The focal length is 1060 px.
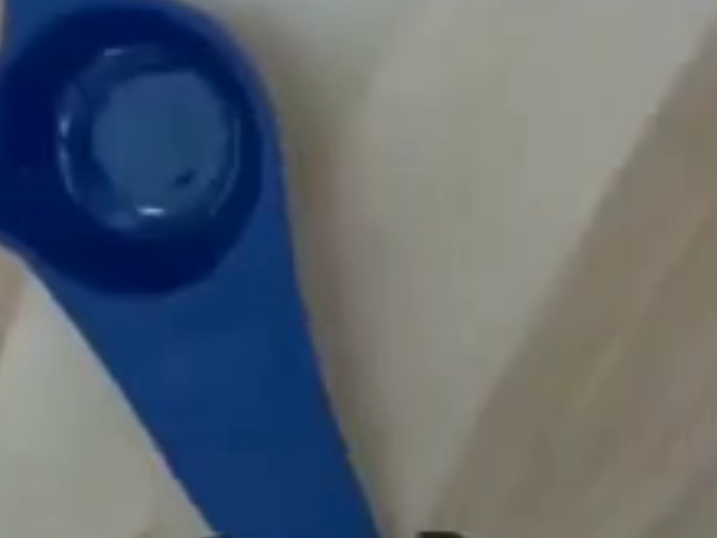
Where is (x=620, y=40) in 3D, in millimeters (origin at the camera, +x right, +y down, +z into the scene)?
(43, -37, 190)

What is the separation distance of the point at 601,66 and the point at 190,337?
0.085 m

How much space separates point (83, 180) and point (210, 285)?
0.111 feet

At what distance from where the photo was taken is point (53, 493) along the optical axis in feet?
0.741

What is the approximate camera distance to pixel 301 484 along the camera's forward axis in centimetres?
20.2

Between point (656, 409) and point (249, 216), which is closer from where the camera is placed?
point (249, 216)

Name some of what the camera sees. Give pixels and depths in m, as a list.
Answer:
- blue measuring cup (135, 145): 0.197 m

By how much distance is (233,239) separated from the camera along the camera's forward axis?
18.5 cm

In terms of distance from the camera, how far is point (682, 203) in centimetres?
19.5

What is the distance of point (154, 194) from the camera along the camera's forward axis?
0.652 ft

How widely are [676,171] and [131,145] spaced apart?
0.317ft

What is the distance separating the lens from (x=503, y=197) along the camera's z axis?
0.198 m

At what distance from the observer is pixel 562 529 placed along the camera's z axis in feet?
0.698

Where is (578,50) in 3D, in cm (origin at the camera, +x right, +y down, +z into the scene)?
(3.6, -3.6, 19.1)

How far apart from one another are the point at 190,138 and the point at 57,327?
52 mm

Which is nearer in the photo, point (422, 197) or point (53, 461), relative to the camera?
point (422, 197)

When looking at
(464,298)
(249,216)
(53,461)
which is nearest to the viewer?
(249,216)

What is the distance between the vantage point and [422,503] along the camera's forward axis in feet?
0.707
